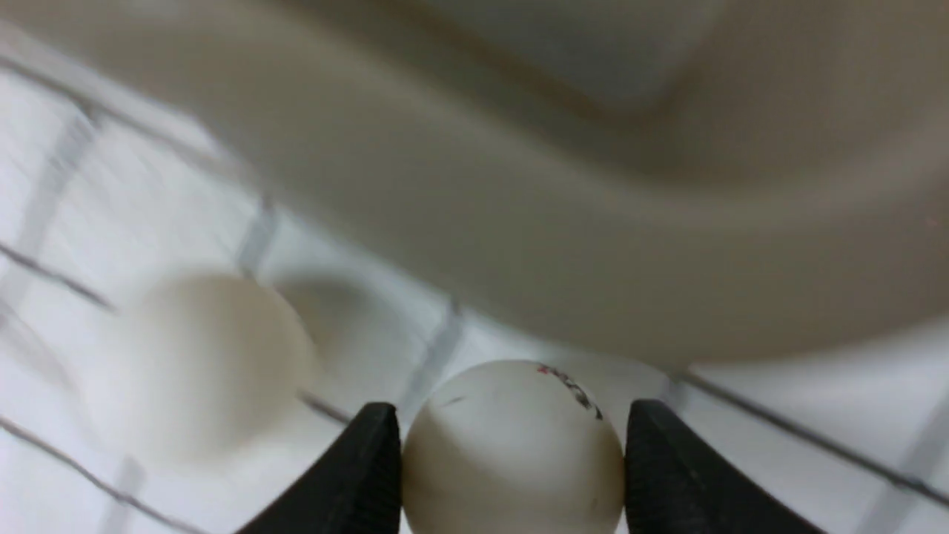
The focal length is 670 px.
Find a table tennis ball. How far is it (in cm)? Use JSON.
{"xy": [512, 455], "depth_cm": 10.3}
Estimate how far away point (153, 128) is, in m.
0.15
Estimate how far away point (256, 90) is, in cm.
14.6
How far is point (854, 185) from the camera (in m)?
0.13
